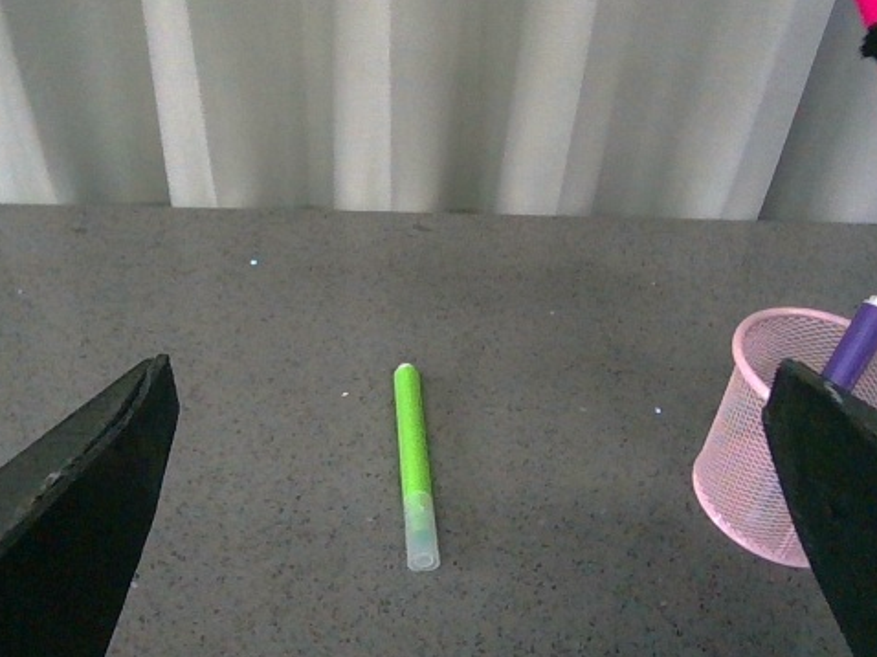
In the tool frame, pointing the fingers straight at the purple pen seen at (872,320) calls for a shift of 222 millimetres right and 143 millimetres down.
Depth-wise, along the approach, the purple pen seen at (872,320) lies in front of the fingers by 207 millimetres.
